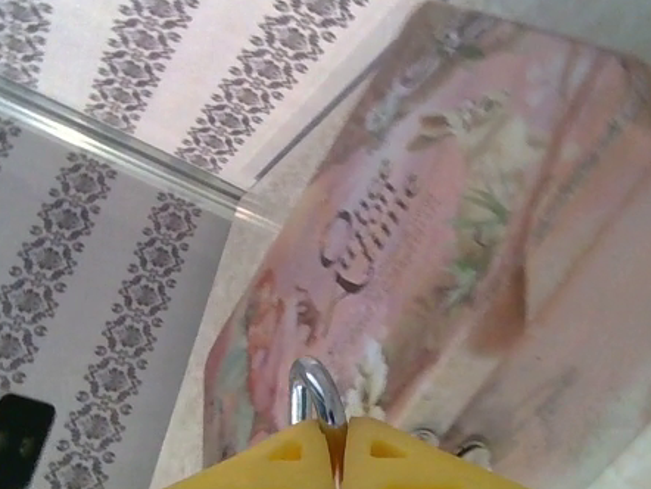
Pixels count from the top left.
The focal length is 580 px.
how far away is point (507, 146) from the camera in this shot
A. 10.6 centimetres B. 6.6 centimetres C. 17.0 centimetres D. 4.1 centimetres
Answer: C. 17.0 centimetres
Guess how far point (525, 11) is from the lens.
A. 121.2 centimetres B. 65.9 centimetres C. 35.9 centimetres D. 19.5 centimetres
Answer: C. 35.9 centimetres
Which is at less depth: point (516, 271) or point (150, 195)?
A. point (150, 195) B. point (516, 271)
Answer: B. point (516, 271)
Need the farther of point (41, 87) and point (541, 212) from the camera.
A. point (541, 212) B. point (41, 87)
Answer: B. point (41, 87)
